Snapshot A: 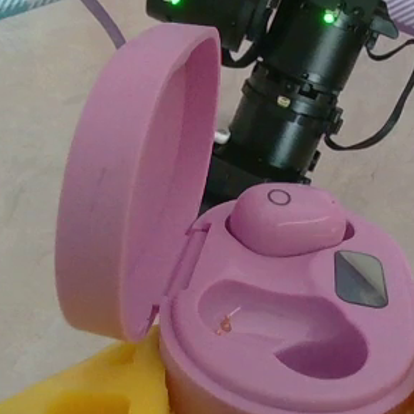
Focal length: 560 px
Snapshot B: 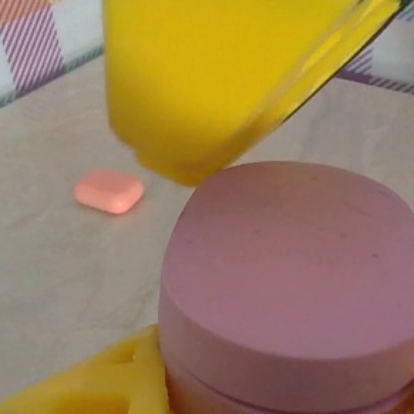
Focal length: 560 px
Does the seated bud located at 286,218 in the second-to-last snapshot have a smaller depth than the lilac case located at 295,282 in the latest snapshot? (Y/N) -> N
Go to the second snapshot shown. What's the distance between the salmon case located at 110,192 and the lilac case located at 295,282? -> 46.1 centimetres
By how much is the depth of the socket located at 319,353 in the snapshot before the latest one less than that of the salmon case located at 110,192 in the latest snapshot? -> 42.2 centimetres
